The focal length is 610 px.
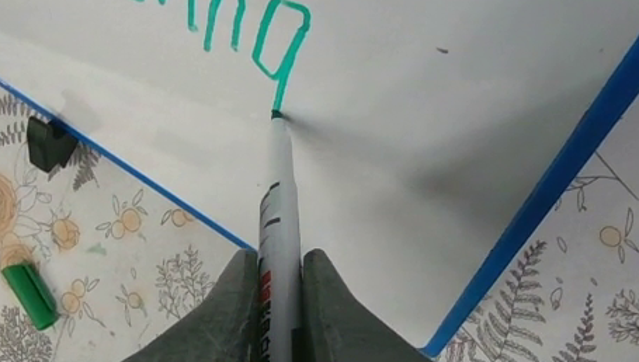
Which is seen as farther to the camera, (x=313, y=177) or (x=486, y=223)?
(x=313, y=177)

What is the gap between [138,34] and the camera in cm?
20.5

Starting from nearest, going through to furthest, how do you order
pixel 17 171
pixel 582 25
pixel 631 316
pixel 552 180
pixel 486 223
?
pixel 582 25 < pixel 552 180 < pixel 486 223 < pixel 631 316 < pixel 17 171

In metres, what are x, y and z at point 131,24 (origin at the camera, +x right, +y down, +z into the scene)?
(-0.065, -0.053, 0.204)

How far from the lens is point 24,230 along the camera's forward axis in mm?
343

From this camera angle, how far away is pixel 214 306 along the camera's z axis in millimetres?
105

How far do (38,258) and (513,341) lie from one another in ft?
0.845

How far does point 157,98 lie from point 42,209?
0.155 m

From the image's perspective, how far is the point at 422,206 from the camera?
180 mm

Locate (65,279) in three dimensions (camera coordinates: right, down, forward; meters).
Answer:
(-0.144, 0.056, 0.333)

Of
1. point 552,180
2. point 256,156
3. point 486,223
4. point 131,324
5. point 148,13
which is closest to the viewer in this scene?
point 552,180

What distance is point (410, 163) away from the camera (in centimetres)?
17.0

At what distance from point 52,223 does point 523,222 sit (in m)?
0.273

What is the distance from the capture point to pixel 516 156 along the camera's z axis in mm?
145

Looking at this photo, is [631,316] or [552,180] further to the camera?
[631,316]

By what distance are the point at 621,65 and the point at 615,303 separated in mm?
174

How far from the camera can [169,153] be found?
260mm

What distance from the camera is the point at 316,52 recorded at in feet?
0.526

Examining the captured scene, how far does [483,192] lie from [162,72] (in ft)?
0.393

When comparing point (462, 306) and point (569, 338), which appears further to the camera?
point (569, 338)

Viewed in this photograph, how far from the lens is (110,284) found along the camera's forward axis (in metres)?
0.325

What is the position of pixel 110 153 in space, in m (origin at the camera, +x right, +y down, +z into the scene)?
(-0.105, -0.014, 0.299)

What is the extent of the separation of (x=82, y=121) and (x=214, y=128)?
105 millimetres
